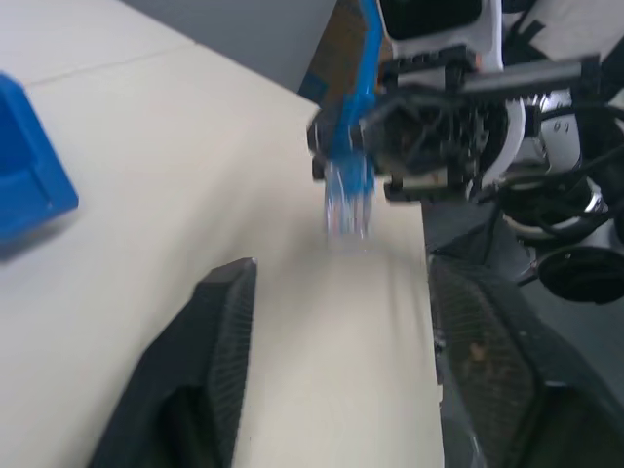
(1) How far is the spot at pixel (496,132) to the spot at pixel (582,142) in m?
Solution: About 0.137 m.
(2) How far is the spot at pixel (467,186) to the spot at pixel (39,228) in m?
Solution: About 0.230 m.
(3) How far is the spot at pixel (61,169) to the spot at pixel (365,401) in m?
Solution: About 0.217 m.
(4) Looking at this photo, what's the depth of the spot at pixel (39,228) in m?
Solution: About 0.217 m.
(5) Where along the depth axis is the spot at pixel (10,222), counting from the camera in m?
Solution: About 0.175 m.
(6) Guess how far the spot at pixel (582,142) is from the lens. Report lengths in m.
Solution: About 0.264 m.
